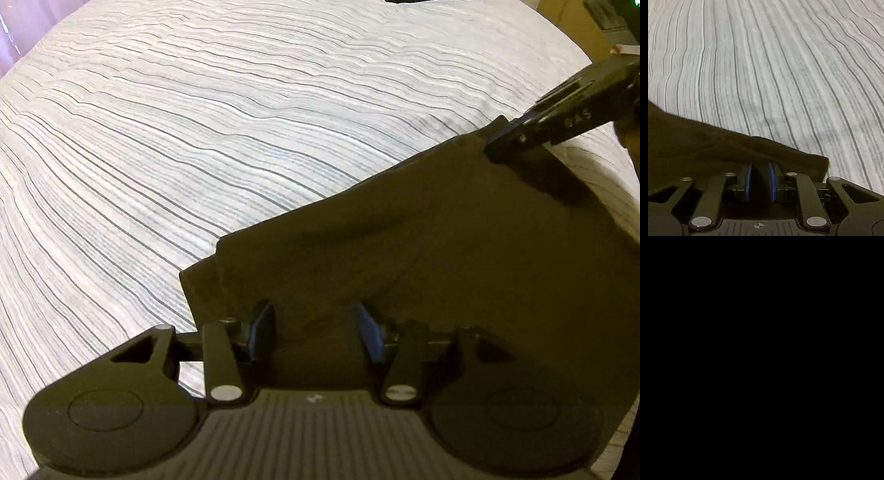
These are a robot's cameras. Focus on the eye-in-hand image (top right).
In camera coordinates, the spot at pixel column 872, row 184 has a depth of 0.13 m.
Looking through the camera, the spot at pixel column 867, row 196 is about 0.07 m away.
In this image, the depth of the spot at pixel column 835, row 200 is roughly 0.07 m.
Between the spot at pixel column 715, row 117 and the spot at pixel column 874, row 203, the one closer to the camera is the spot at pixel column 874, row 203.
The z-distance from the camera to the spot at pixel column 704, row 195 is 0.07 m.
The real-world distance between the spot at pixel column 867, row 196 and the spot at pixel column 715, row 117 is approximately 0.16 m.
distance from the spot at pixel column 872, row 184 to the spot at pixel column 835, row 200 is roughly 0.09 m
